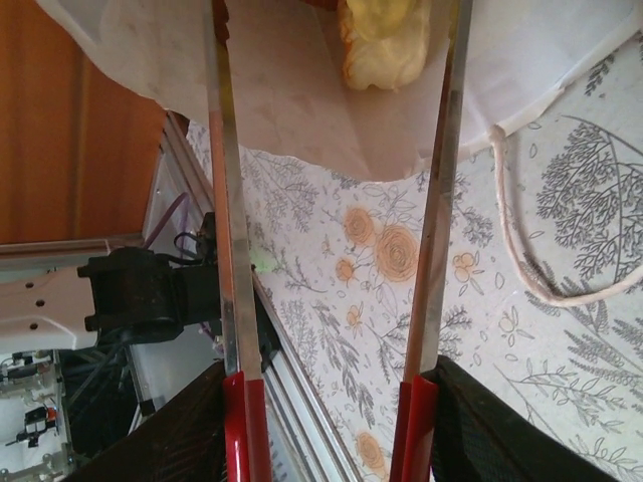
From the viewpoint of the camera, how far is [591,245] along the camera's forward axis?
0.176 meters

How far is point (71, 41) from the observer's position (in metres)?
0.466

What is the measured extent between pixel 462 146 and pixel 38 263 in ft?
2.220

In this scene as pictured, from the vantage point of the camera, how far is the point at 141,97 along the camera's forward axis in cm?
56.3

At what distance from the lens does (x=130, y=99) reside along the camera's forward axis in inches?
21.88

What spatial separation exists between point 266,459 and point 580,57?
203mm

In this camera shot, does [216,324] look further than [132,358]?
No

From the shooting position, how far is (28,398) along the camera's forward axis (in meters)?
2.836

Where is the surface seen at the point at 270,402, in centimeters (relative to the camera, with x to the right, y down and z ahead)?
(-5.4, 16.3, 40.5)

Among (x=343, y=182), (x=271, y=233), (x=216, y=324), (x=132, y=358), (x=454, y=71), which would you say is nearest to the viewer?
(x=454, y=71)

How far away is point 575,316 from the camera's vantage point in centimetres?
18.3

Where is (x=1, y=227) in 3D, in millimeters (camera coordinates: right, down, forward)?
(-494, -27, 594)

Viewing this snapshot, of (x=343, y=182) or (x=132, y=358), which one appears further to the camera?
(x=132, y=358)

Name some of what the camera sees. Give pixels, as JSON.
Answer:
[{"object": "white cord handle", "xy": [506, 232]}]

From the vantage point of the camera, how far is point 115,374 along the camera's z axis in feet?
11.732

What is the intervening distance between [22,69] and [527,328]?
586 mm

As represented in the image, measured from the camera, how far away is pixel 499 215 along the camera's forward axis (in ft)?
0.683

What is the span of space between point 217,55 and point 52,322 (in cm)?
30.8
